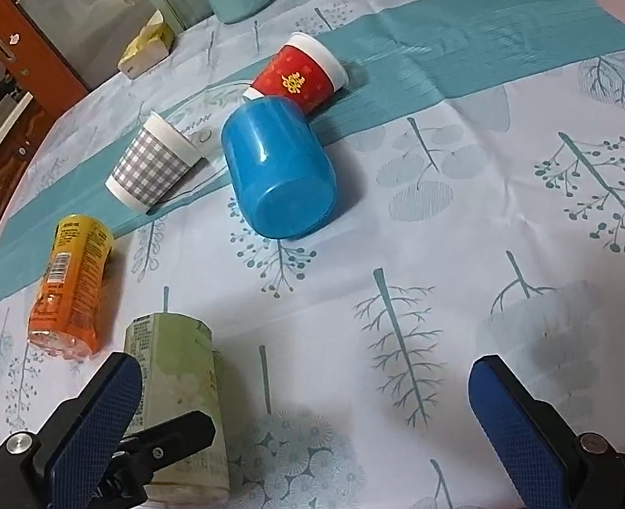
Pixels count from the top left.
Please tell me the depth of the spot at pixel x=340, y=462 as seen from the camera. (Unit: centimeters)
The depth is 19.2 centimeters.
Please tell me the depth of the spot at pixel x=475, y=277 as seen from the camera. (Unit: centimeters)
The depth is 21.8 centimeters.
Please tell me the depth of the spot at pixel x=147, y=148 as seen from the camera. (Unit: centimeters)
The depth is 34.9 centimeters.
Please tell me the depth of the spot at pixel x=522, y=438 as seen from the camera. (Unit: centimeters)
The depth is 8.0 centimeters.
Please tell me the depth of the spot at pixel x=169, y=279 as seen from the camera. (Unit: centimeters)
The depth is 32.2 centimeters.
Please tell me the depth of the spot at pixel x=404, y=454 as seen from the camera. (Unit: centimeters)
The depth is 18.2 centimeters.
